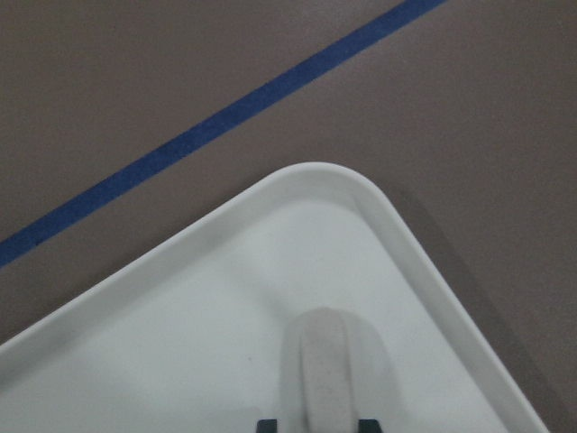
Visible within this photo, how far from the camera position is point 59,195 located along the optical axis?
17.8cm

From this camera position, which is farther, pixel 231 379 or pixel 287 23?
pixel 287 23

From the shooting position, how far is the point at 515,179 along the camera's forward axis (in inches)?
6.81

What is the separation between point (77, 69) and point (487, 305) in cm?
20.1

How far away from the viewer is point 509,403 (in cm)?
15.4

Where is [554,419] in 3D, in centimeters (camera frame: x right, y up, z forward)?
(10.1, -7.6, 15.8)

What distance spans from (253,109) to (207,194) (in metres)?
0.042

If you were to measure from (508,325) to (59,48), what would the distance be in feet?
0.738

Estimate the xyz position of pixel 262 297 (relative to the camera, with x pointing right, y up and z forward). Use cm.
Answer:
(-1.0, -3.1, 16.8)

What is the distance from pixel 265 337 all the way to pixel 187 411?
0.134ft

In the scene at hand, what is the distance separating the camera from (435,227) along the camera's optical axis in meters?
0.171

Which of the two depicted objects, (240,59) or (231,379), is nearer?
(231,379)

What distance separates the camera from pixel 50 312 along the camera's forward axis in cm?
17.0

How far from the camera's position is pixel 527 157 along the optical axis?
0.174m

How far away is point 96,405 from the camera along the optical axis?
16.3 centimetres

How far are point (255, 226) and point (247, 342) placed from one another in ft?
0.150

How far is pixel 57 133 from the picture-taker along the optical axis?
0.182 meters

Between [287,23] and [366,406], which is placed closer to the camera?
[366,406]

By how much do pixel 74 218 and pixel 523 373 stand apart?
0.191 m

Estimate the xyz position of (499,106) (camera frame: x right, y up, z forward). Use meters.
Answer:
(0.090, 0.048, 0.178)

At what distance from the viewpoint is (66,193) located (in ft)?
0.584
